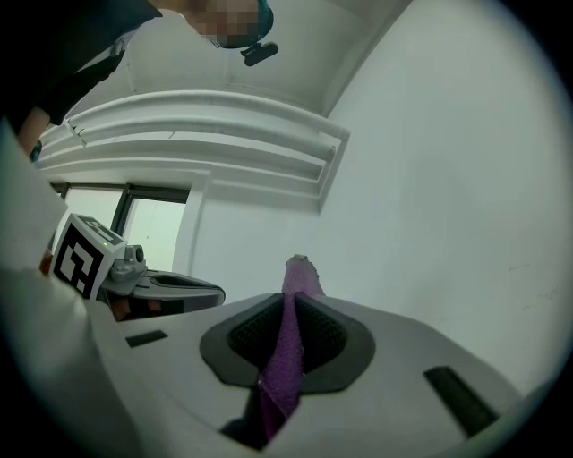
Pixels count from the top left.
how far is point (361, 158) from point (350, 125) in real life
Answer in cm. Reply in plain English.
Measured in 3D, the distance from point (350, 125) to point (361, 158) is 31.8 centimeters.
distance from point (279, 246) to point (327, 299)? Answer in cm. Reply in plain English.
From point (279, 246) to point (327, 299) it is 85.9 centimeters.
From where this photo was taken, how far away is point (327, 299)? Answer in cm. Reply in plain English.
Point (327, 299) is at a depth of 10.0 centimeters.
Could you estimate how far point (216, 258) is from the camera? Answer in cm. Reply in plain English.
The estimated depth of point (216, 258) from the camera is 80.0 centimeters.
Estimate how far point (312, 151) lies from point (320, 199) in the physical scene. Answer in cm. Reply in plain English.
The vector from point (320, 199) to point (312, 151) has a length of 38.3 centimeters.
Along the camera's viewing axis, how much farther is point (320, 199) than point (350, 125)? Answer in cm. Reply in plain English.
Depth-wise, point (320, 199) exceeds point (350, 125) by 35.0 centimeters.
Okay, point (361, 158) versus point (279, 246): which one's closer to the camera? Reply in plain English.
Checking point (361, 158) against point (279, 246), the one with less depth is point (361, 158).
